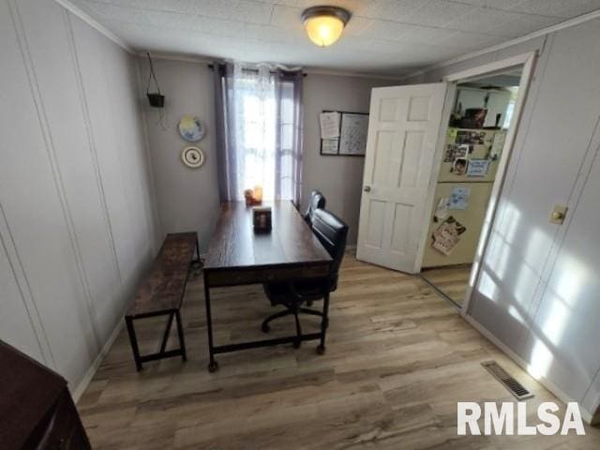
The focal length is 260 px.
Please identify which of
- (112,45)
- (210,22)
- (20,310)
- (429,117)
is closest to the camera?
(20,310)

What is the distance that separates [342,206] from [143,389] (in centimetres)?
272

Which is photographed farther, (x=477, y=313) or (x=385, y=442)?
(x=477, y=313)

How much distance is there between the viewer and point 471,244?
317cm

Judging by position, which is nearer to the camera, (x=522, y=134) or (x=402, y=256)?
(x=522, y=134)

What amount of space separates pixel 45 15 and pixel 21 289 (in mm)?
1394

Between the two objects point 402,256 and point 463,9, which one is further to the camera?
point 402,256

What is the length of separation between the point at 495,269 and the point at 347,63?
2.31m

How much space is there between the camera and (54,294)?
136 centimetres

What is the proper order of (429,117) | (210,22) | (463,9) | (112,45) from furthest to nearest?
(429,117) > (112,45) > (210,22) > (463,9)

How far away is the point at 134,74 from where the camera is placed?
2504mm

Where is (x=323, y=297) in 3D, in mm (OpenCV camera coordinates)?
(168, 510, 1844)

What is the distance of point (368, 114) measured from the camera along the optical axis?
312 centimetres

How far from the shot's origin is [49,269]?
1329 mm

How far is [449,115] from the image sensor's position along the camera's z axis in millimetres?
2496

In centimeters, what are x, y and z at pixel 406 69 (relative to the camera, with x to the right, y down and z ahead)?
(114, -166, 281)

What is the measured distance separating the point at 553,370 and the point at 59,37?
354cm

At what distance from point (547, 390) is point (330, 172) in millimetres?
2651

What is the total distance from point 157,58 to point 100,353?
260 centimetres

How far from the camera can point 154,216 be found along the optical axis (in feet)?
9.59

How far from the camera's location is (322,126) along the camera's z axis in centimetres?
310

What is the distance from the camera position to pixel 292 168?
308 cm

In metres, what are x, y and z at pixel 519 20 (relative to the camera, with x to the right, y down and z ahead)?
(1.29, -1.20, 1.55)
